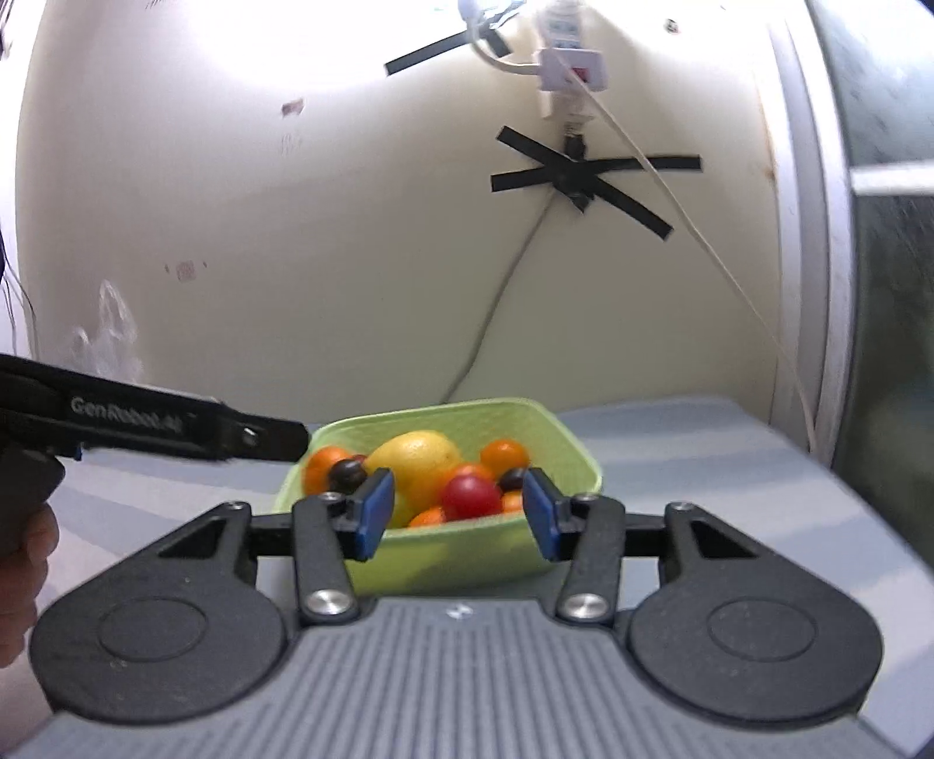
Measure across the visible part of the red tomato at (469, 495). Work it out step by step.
Real span ≈ 2.9 cm
Edges: (439, 500), (500, 492)
Apparent span = sqrt((500 - 439)^2 + (500 - 492)^2) = 62 px
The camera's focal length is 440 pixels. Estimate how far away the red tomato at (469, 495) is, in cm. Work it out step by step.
Distance from the camera = focal length * real span / apparent span = 440 * 2.9 / 62 = 20.6 cm
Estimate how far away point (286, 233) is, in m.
0.462
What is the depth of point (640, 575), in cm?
19.8
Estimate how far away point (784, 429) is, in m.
0.407
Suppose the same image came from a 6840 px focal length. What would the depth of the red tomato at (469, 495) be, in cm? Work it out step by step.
Distance from the camera = focal length * real span / apparent span = 6840 * 2.9 / 62 = 319.9 cm
